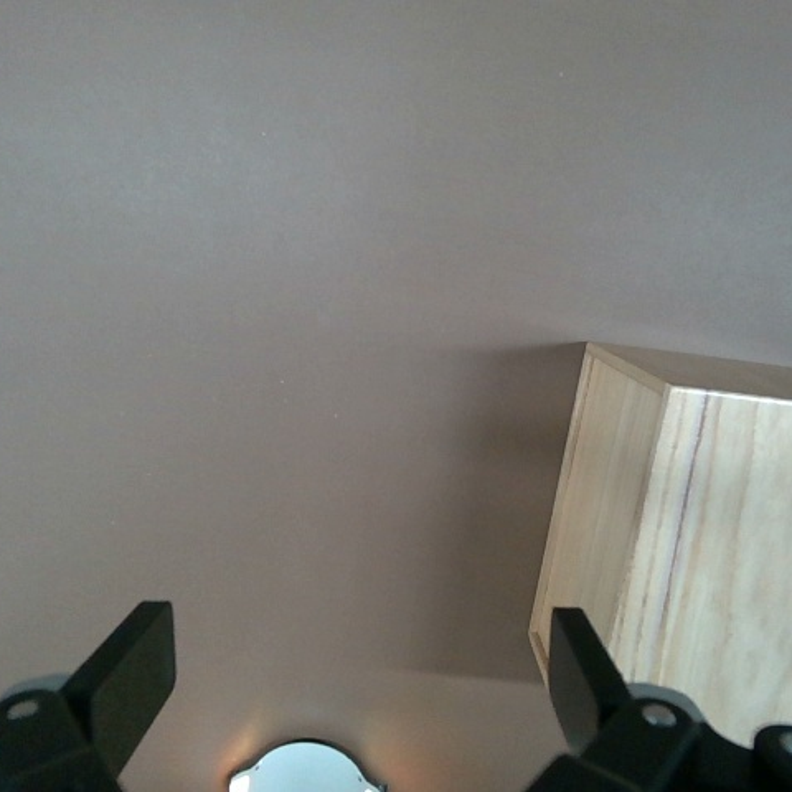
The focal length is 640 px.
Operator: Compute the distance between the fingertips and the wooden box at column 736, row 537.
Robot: 0.420 m
